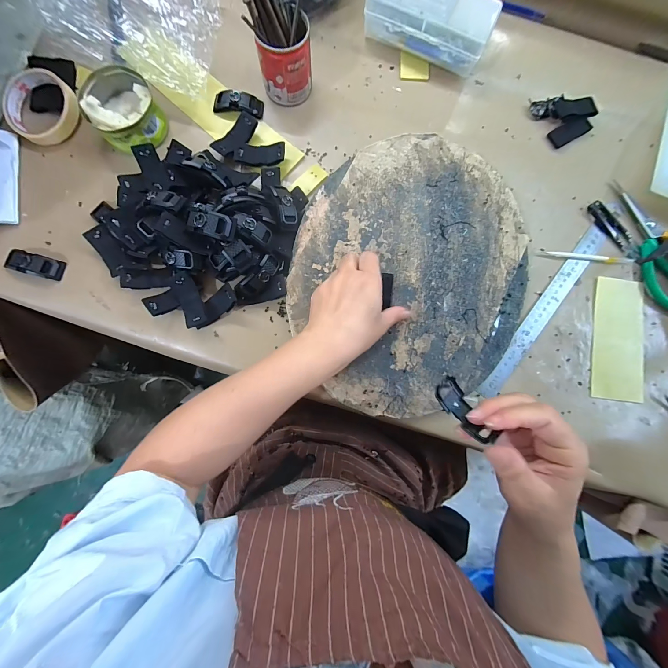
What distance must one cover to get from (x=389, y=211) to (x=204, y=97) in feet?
0.981

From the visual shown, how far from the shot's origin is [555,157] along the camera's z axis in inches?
15.80

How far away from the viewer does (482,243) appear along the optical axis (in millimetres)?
362

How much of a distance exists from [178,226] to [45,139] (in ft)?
0.825

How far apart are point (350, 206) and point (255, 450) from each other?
35.8 cm

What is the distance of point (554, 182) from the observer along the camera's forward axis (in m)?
0.396

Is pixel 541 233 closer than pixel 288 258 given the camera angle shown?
No

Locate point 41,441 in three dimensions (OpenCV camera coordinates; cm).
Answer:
(-65.8, 24.2, 63.6)

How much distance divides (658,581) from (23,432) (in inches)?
78.14

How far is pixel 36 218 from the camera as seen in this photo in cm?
36.3

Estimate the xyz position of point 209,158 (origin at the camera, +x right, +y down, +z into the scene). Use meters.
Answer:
(-0.159, -0.223, 0.360)

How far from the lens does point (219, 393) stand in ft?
0.853

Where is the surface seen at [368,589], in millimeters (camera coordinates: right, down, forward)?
(23, 172, 191)

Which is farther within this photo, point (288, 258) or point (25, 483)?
point (25, 483)

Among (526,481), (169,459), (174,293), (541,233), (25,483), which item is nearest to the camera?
(526,481)

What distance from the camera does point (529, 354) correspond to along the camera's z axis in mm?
362

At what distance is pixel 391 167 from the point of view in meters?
0.371

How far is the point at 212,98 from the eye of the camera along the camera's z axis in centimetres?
38.7

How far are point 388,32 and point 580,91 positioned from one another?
0.290 m

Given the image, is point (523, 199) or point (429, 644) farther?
point (523, 199)

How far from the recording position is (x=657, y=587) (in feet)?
3.296

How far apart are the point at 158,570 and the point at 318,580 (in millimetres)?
101

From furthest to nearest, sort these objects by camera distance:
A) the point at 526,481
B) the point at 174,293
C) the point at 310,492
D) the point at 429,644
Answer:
the point at 174,293
the point at 310,492
the point at 526,481
the point at 429,644
